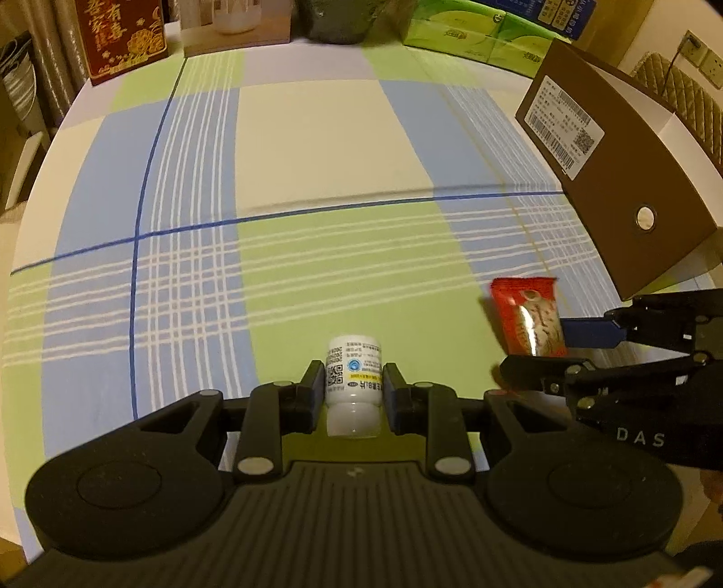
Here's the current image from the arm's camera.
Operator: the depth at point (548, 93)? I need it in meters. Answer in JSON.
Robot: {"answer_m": 0.257}
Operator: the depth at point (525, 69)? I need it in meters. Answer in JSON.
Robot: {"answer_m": 0.385}
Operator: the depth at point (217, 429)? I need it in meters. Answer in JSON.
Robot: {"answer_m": 0.083}
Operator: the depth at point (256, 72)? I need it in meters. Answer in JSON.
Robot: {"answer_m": 0.287}
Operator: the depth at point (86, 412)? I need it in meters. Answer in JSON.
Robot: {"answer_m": 0.133}
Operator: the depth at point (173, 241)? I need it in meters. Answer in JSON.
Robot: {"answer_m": 0.190}
